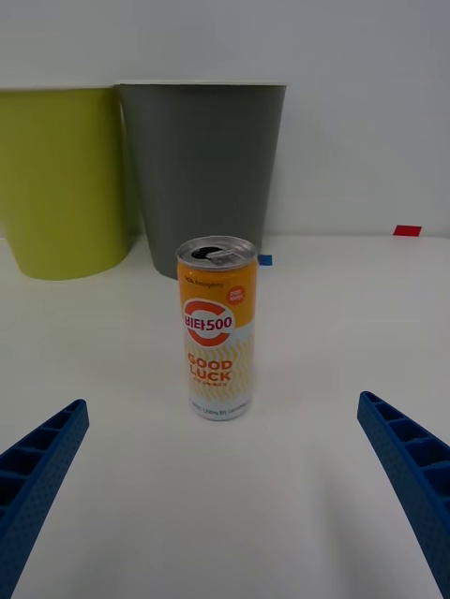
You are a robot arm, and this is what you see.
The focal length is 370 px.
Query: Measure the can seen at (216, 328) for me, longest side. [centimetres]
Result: 13.8 centimetres
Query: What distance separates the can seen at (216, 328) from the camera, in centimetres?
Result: 23.7 centimetres
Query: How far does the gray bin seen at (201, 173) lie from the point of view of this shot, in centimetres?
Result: 40.4 centimetres
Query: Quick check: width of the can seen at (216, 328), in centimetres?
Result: 4.6 centimetres
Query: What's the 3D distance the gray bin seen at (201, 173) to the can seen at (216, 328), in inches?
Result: 9.1 inches
